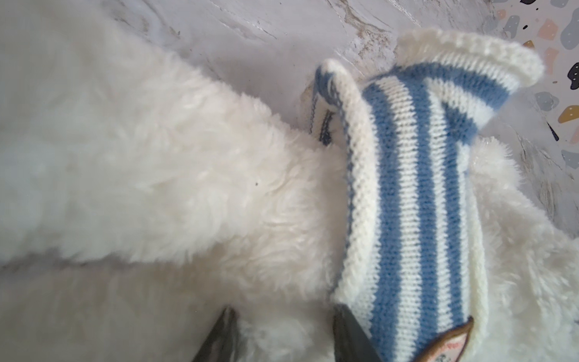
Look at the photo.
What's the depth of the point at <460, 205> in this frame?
The camera is 10.5 cm from the point at <460, 205>.
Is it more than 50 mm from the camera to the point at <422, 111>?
Yep.
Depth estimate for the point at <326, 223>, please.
I'd estimate 10.0 cm.
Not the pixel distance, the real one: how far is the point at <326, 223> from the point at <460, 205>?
About 5.5 cm apart.
